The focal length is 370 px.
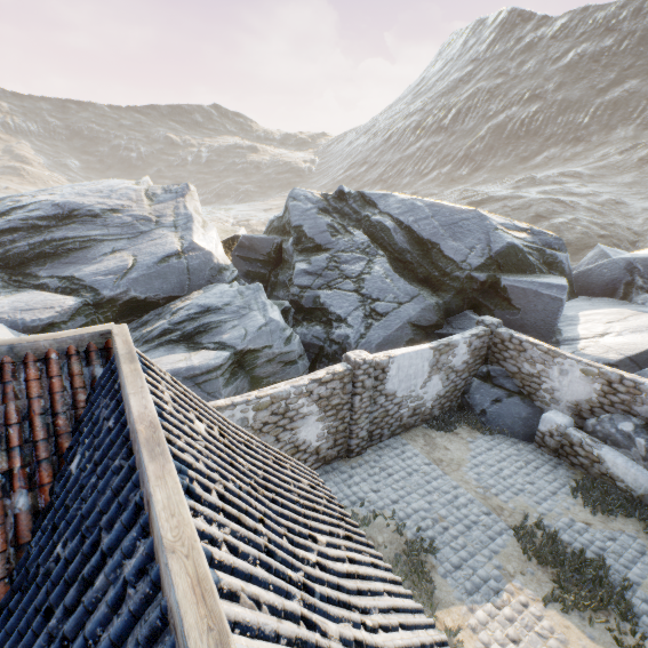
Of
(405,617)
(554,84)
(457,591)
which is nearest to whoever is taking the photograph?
(405,617)

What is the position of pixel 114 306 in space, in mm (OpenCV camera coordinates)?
(-8128, -671, 14254)

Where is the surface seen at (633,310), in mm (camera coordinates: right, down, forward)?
(12998, -580, 15276)

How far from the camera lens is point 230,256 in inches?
852

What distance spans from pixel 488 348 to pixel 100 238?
17.2 meters

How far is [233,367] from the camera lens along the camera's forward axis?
40.3ft

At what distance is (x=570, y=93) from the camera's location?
6743cm

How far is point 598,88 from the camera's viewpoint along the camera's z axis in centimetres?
6529

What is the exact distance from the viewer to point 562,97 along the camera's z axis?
67.6 meters

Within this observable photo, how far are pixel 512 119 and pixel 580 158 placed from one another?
18844 millimetres

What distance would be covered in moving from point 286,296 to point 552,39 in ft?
322

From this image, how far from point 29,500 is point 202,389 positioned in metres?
7.98

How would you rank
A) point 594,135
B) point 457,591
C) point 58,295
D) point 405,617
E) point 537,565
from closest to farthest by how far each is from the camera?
1. point 405,617
2. point 457,591
3. point 537,565
4. point 58,295
5. point 594,135

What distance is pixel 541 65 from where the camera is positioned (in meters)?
75.2

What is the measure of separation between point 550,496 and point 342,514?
300 inches

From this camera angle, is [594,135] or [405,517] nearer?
[405,517]

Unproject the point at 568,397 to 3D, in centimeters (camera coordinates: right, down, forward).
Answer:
(770, 230, 1149)

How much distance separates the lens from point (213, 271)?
1679 cm

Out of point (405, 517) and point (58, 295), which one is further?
point (58, 295)

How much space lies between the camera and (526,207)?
36.8 metres

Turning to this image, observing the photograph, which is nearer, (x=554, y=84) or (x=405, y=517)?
(x=405, y=517)

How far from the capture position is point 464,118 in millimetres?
78616

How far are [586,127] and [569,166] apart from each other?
495 inches
